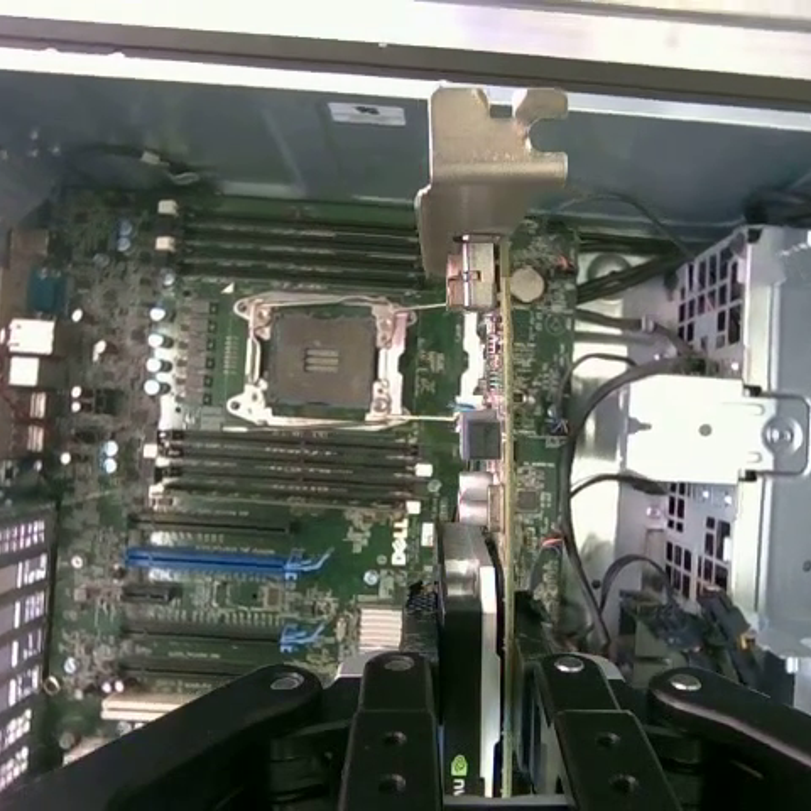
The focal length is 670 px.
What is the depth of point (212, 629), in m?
0.372
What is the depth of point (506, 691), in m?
0.130
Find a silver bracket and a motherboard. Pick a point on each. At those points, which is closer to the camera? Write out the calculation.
Silver bracket: at (700, 429), depth ≈ 30.4 cm
Motherboard: at (271, 418), depth ≈ 37.6 cm
Comparison: 30.4 < 37.6
Answer: silver bracket
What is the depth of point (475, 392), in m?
0.339
